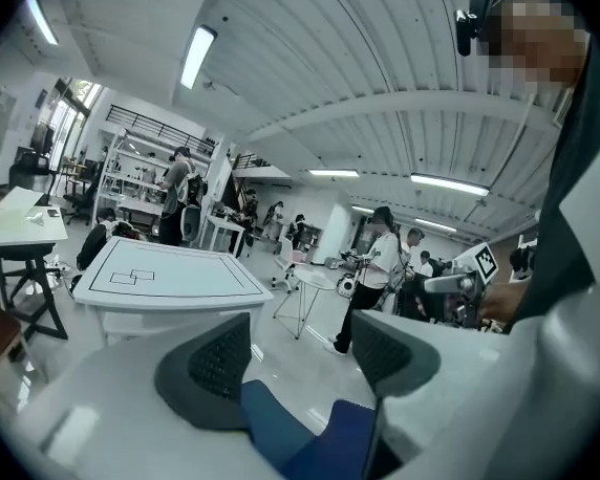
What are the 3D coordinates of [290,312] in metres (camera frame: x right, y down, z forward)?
(-0.133, 0.990, 2.038)

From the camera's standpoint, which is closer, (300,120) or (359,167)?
(300,120)

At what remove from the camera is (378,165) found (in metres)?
2.80

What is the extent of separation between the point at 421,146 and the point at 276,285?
3.23 meters

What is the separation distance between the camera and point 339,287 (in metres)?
3.41

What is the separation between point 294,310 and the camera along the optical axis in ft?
6.95

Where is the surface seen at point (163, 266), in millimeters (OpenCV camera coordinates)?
(-631, 127, 592)

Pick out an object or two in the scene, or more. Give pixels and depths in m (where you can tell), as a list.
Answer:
- table (161, 275): 0.531 m
- blue backrest (318, 453)

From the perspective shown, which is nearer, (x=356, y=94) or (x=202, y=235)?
(x=356, y=94)

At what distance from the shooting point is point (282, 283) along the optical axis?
9.331 feet

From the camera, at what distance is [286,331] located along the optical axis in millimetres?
1633

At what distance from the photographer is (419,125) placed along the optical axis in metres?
1.45

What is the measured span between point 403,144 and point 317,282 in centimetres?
236.6

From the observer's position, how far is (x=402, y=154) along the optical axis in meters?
2.17

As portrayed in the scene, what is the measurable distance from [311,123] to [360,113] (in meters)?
0.78

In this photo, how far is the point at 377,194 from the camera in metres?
4.33

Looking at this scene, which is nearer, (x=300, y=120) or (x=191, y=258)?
(x=191, y=258)

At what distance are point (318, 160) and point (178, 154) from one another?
9.454 ft
